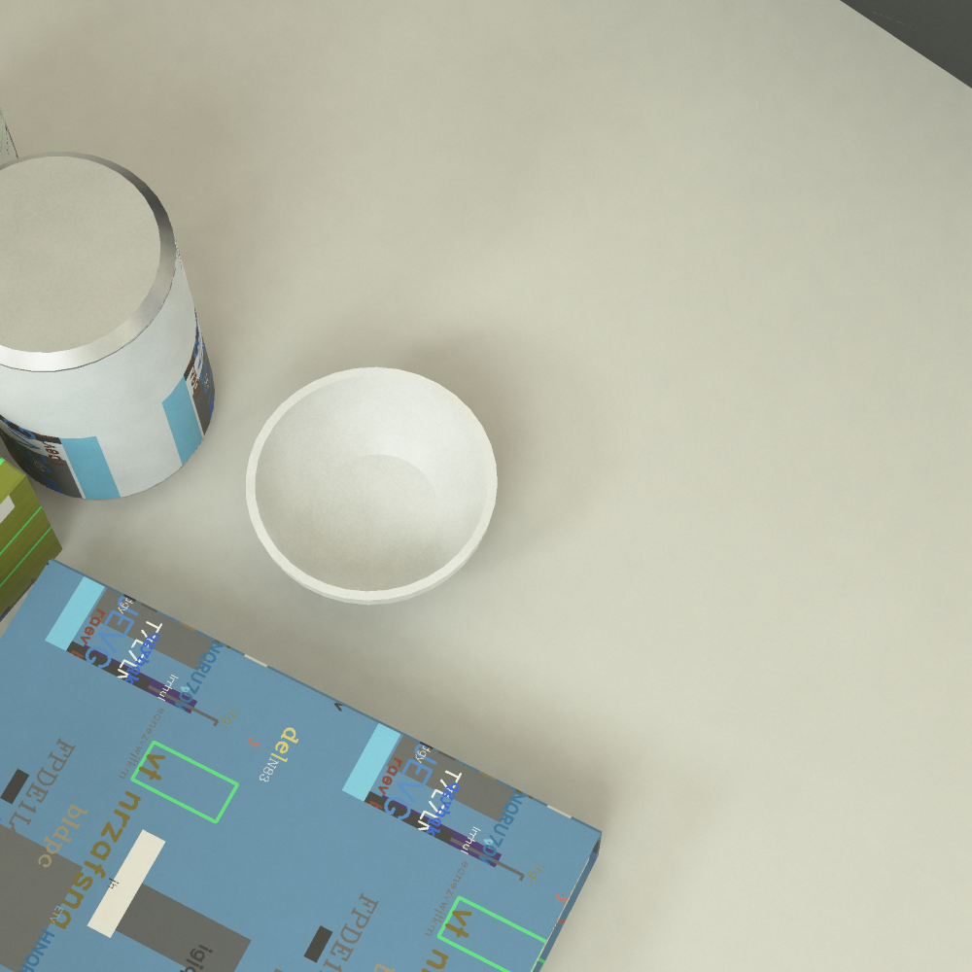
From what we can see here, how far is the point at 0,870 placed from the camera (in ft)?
2.34

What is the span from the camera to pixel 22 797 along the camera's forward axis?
72.2cm

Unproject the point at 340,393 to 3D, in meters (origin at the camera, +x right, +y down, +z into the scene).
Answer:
(-0.048, -0.031, 0.782)

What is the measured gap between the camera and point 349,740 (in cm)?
72.8

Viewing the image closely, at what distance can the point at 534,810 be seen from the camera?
0.72 metres

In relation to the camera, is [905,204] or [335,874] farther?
[905,204]

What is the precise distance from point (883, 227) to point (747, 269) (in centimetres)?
5.1

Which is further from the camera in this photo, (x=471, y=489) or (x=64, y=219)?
(x=471, y=489)

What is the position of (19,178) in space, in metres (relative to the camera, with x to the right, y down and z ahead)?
(-0.141, -0.093, 0.715)

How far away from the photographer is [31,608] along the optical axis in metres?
0.74

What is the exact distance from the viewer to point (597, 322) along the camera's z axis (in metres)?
0.82

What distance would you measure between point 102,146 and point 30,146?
26 millimetres

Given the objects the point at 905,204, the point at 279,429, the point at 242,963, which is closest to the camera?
the point at 242,963

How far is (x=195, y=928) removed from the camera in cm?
70.6

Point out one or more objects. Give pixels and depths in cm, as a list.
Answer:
- can (95, 330): 69.5 cm

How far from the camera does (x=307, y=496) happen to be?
0.79 metres

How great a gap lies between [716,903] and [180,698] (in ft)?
0.59

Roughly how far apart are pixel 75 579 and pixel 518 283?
189 millimetres
